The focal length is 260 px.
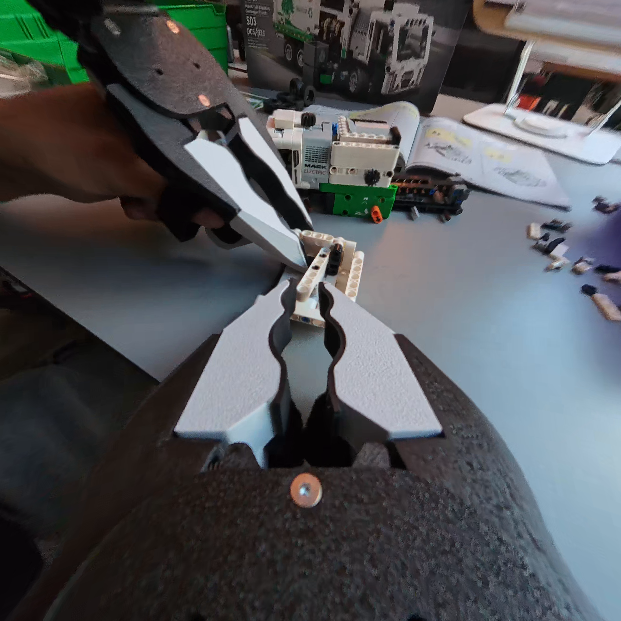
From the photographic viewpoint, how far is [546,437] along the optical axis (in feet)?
0.466

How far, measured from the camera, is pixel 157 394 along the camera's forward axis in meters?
0.073

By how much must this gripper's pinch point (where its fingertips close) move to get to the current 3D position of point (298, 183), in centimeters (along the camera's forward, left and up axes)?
(8.1, 1.0, 9.8)

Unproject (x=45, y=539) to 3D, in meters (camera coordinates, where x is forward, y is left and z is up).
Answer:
(0.198, 0.202, -0.174)

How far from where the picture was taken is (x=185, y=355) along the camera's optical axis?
0.157 metres

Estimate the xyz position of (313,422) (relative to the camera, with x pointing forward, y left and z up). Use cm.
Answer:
(13.9, -0.2, -6.0)

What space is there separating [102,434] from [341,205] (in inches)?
12.53

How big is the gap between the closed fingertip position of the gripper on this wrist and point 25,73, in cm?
52.1

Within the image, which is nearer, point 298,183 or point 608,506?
point 608,506

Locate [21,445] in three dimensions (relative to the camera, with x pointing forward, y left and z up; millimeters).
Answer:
(234, 259, -121)

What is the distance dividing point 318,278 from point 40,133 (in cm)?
17.5

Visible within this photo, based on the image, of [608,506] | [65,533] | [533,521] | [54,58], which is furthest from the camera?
[54,58]

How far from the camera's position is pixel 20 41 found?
40.4 centimetres

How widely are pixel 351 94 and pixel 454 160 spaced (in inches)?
11.29

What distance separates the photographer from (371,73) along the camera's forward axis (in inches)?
17.99

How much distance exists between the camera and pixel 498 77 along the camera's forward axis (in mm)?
1029

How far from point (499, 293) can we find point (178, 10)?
583mm

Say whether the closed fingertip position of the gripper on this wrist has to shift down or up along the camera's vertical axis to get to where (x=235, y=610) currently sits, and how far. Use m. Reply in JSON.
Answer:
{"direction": "down", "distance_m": 0.058}

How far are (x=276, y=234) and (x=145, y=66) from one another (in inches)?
3.87

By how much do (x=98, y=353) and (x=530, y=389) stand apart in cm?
40.8

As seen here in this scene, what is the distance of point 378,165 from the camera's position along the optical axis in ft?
0.722

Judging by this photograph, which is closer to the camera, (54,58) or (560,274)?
(560,274)

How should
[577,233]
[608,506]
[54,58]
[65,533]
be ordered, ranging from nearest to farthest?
[608,506] → [65,533] → [577,233] → [54,58]

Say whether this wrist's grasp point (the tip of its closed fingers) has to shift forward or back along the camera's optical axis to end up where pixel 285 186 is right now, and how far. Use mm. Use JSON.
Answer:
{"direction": "forward", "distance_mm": 30}

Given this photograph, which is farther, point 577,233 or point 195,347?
point 577,233

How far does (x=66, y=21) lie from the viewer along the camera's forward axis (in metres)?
0.117

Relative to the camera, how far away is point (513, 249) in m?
0.244
